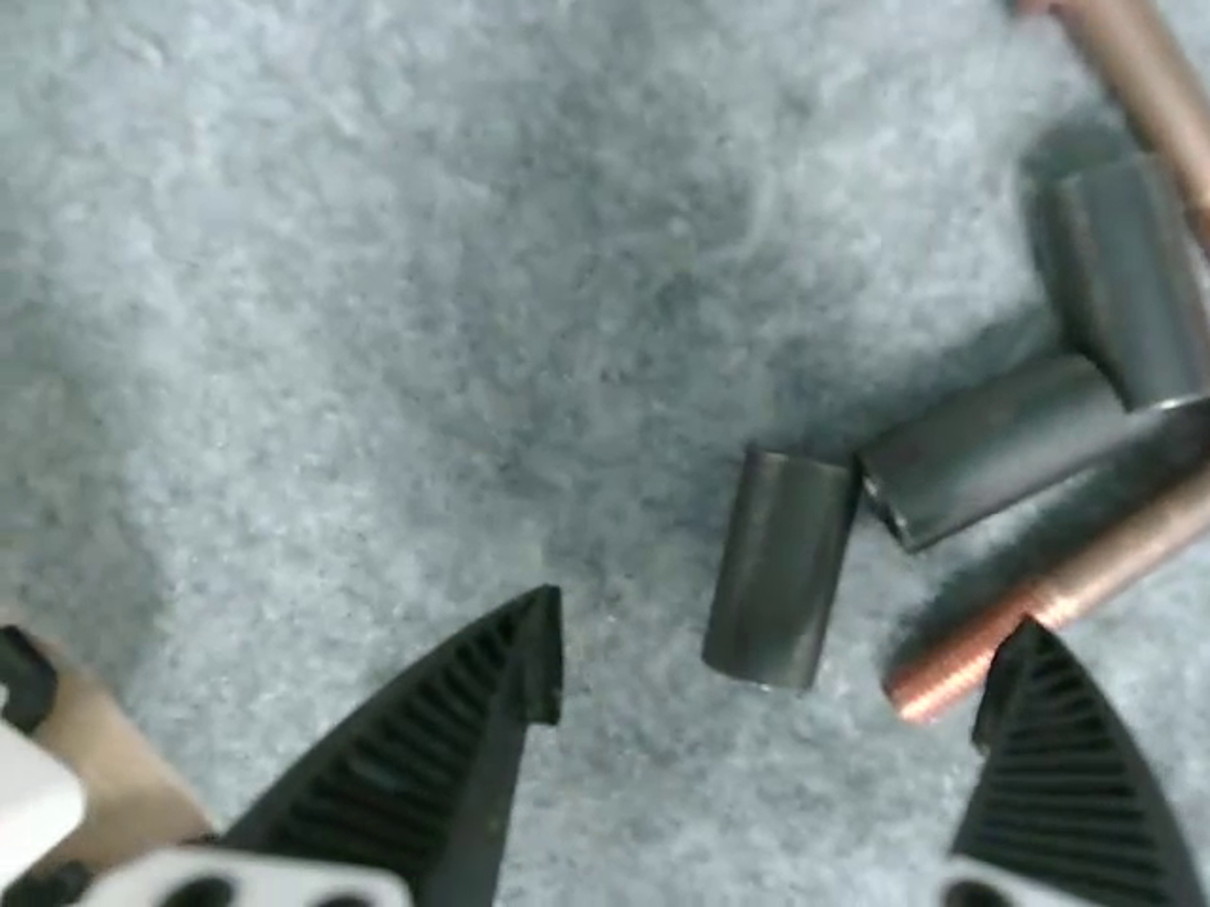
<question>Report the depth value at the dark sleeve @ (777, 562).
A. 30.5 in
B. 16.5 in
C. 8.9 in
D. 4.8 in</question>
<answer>D</answer>
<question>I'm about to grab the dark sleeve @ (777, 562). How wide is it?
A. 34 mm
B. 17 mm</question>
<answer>B</answer>
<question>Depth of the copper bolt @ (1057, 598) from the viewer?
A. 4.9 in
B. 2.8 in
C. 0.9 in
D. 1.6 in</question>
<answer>A</answer>
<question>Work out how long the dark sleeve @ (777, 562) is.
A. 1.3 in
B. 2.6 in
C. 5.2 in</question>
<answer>A</answer>
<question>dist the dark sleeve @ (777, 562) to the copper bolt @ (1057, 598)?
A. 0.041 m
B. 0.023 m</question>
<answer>A</answer>
